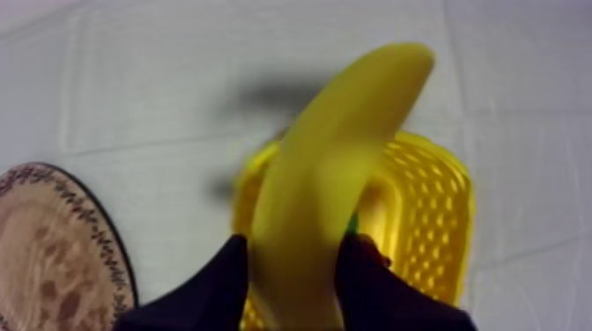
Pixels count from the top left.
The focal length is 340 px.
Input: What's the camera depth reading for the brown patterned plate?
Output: 32.5 cm
